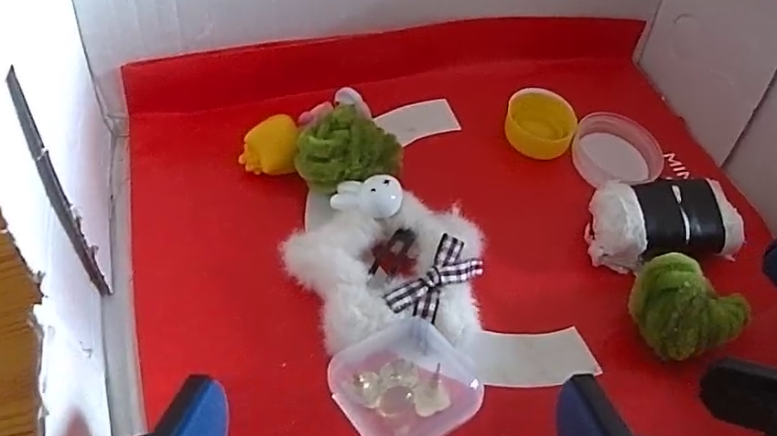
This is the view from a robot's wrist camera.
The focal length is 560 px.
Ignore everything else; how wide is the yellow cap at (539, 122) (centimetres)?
3.1 cm.
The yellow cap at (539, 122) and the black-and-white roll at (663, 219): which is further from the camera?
The yellow cap.
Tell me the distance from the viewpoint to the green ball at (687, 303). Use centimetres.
15.7 cm.
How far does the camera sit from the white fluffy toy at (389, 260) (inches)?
6.8 in.
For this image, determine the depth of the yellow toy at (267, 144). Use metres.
0.194 m.
